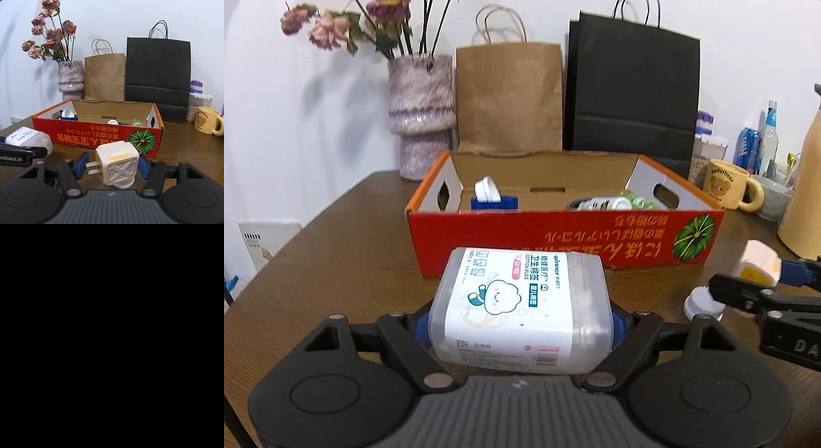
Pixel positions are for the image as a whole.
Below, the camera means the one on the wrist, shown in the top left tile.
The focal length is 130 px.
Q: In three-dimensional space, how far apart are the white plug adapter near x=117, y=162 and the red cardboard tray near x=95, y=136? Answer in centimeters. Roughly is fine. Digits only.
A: 16
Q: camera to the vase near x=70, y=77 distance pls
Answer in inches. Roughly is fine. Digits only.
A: 22
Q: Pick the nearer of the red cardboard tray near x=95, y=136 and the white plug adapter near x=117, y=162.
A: white plug adapter
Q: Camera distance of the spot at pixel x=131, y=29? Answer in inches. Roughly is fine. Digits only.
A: 21
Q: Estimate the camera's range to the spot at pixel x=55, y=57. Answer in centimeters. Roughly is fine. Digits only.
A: 56
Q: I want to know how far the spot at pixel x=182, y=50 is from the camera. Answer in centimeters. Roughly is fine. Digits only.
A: 39
